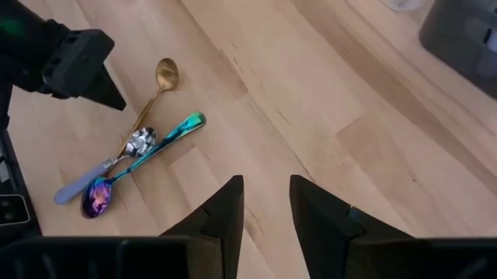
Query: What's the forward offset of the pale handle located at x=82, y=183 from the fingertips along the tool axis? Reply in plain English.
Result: About 7.2in, forward only.
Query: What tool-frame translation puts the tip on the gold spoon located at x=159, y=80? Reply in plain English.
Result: The gold spoon located at x=159, y=80 is 5.0in left, 0.5in up and 9.6in forward.
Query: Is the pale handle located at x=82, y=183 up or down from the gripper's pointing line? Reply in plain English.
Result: In the tool frame, pointing straight at the pale handle located at x=82, y=183 requires the gripper to move down.
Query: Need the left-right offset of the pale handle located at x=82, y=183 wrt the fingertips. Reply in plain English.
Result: For the pale handle located at x=82, y=183: 8.7in left.
